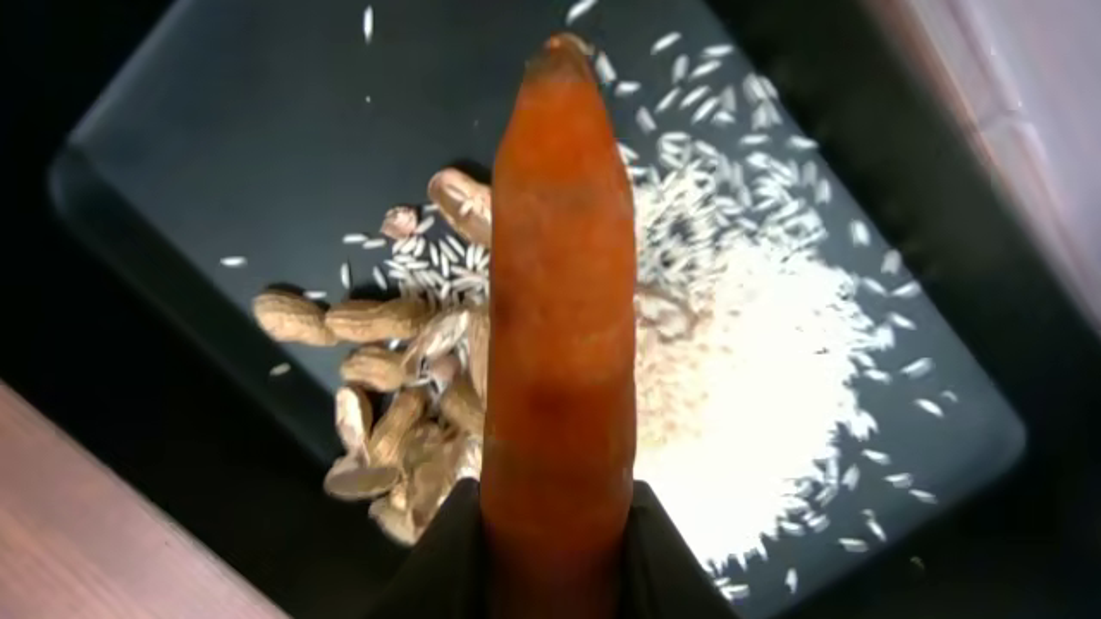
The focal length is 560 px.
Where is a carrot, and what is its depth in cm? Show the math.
Position in the image: (559, 418)
Endpoints: (490, 324), (633, 329)
Span in the image = √((633 − 490)² + (329 − 324)²) = 143 px
True span ≈ 1.9 cm
Distance from the camera = focal length × true span ÷ span in the image = 560 × 1.9 ÷ 143 = 7.4 cm
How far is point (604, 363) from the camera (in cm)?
7.1
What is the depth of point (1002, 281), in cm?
14.2
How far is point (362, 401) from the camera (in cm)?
15.8
